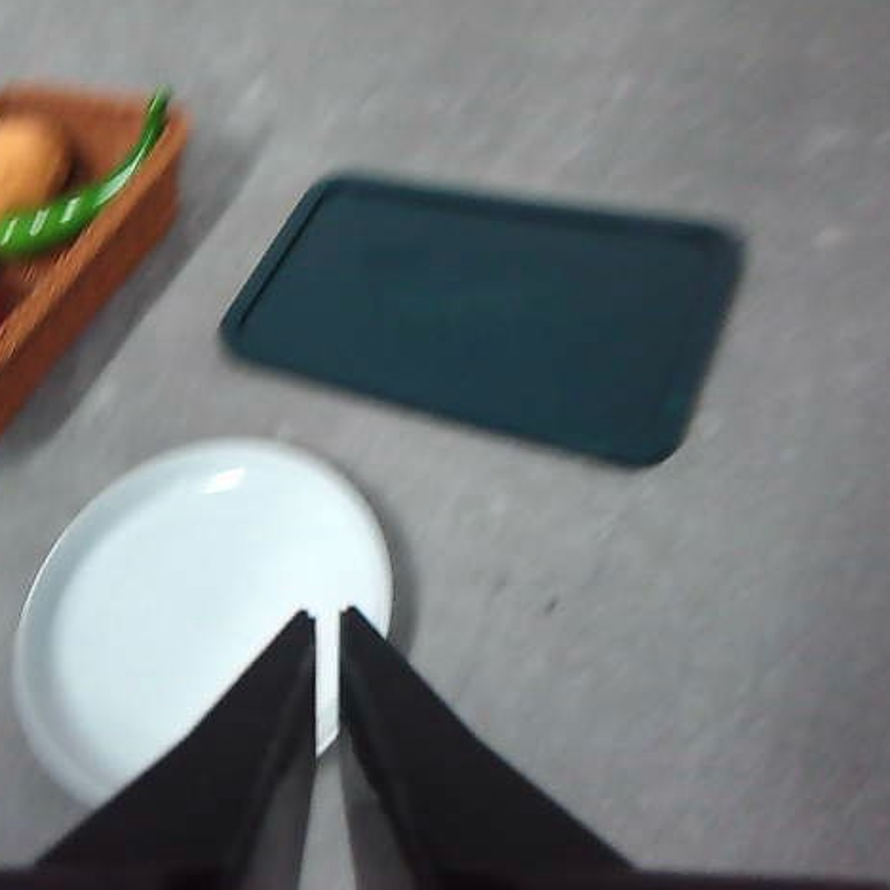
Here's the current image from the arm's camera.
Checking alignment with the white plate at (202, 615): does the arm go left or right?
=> left
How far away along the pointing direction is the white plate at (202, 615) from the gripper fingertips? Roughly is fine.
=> 26 cm
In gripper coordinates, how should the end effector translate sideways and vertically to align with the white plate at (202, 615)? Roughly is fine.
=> 6 cm left and 17 cm down
